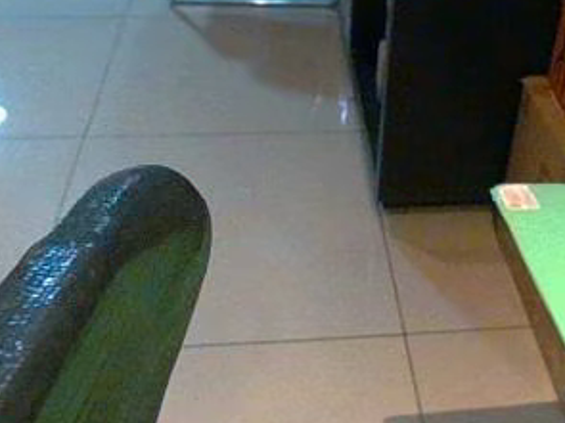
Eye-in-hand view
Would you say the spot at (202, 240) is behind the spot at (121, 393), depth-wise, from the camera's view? yep
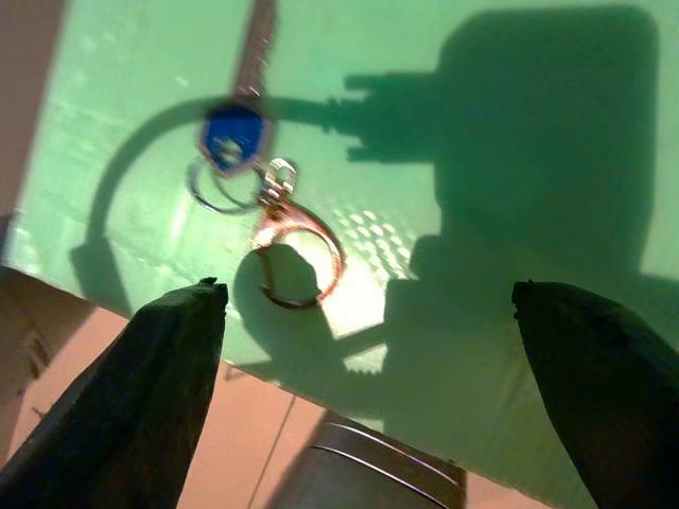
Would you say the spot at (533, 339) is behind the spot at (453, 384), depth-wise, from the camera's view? nope
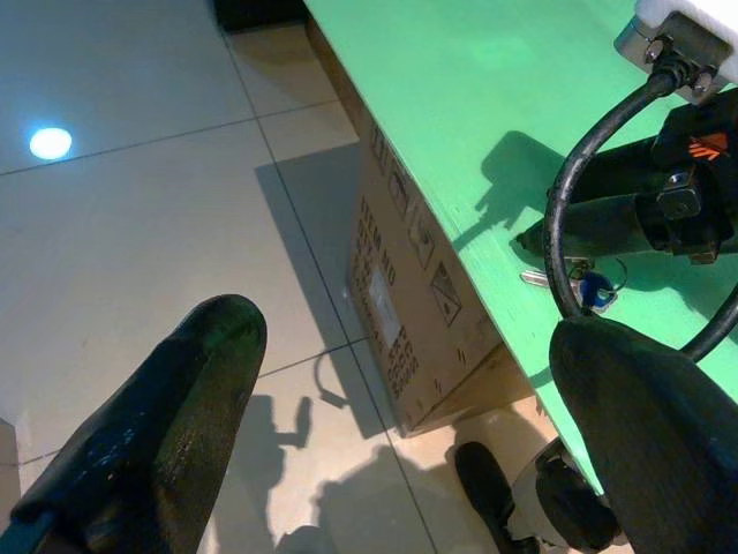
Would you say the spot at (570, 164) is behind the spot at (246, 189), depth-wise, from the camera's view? nope
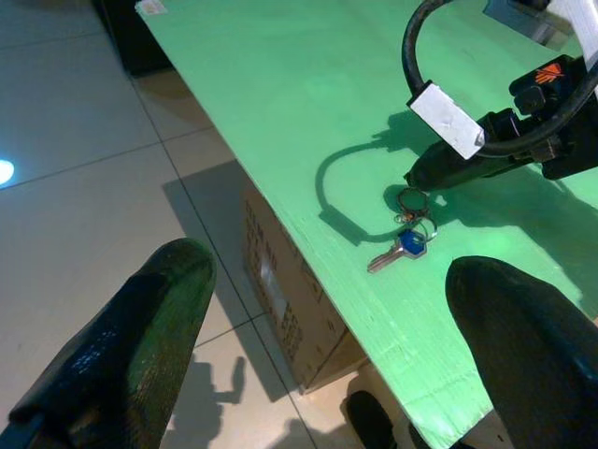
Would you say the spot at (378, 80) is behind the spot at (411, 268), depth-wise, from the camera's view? yep
